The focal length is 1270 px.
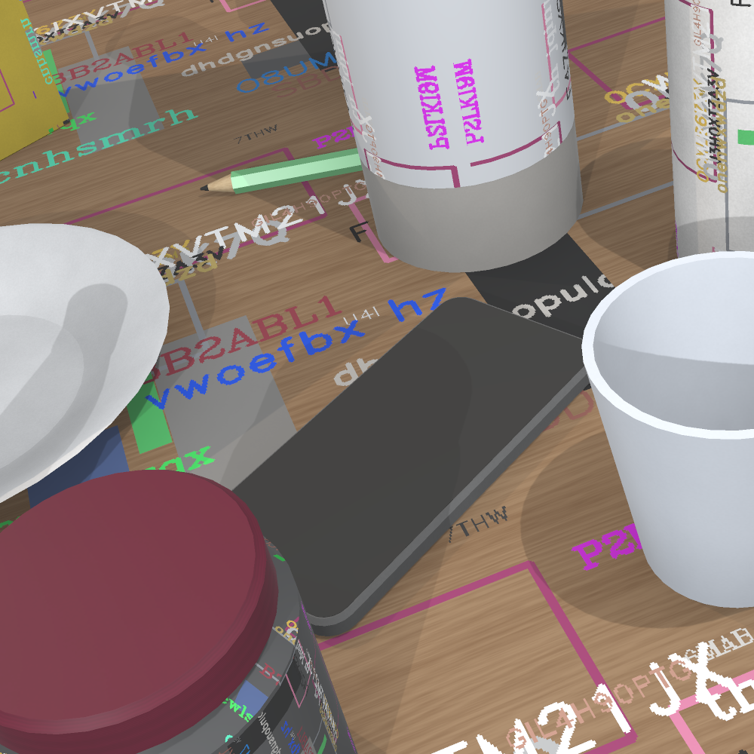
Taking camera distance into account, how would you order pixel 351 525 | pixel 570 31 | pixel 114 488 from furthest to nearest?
pixel 570 31
pixel 351 525
pixel 114 488

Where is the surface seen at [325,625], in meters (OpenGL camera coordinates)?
(-0.015, -0.074, -0.375)

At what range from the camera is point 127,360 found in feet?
1.57

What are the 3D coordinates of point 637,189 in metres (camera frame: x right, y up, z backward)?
(0.108, 0.078, -0.524)

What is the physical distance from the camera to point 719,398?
0.38m

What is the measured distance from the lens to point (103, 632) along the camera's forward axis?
0.27 meters

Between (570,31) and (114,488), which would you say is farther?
(570,31)

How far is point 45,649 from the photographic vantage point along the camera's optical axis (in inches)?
10.54

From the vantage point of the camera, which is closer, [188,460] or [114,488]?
[114,488]

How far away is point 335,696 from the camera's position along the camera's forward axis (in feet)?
1.05

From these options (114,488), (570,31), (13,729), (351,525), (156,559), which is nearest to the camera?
(13,729)

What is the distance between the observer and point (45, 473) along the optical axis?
0.43 metres

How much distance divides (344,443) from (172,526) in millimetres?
147

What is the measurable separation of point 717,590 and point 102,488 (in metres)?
0.17

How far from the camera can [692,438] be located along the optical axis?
0.30 m

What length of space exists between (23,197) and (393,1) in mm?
263

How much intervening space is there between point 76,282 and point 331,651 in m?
0.23

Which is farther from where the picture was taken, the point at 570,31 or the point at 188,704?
the point at 570,31

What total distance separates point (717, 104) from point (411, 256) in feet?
0.49

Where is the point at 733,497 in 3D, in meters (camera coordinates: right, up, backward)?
(0.090, -0.030, -0.319)

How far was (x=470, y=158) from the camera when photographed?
1.538 ft

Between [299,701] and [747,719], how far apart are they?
0.12m

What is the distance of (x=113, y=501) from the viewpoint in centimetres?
29.8
